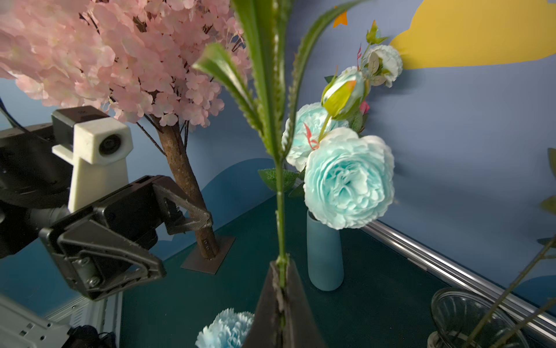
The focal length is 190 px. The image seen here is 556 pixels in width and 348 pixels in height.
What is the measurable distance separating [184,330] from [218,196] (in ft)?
1.43

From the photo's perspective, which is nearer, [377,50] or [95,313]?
[377,50]

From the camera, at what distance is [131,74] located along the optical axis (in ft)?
1.12

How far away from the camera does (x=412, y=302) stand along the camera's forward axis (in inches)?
19.27

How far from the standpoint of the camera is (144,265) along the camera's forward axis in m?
0.15

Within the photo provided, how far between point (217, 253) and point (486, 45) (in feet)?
2.77

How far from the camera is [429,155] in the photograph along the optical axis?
43.6 cm

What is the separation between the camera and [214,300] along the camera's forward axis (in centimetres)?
57.0

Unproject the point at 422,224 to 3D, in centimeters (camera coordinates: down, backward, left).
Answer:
(14.0, -49.5, -36.8)

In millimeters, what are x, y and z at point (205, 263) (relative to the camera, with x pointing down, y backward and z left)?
(325, -692, 257)

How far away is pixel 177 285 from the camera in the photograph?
2.078 ft

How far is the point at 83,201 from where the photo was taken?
0.18 metres

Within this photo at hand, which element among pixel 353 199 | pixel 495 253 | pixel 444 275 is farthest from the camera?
pixel 444 275

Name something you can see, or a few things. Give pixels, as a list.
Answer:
- green stem (280, 216)

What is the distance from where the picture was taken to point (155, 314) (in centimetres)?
56.3

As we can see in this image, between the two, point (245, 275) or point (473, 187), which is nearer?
point (473, 187)

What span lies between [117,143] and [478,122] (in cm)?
54.0

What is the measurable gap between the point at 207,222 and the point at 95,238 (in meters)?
0.10
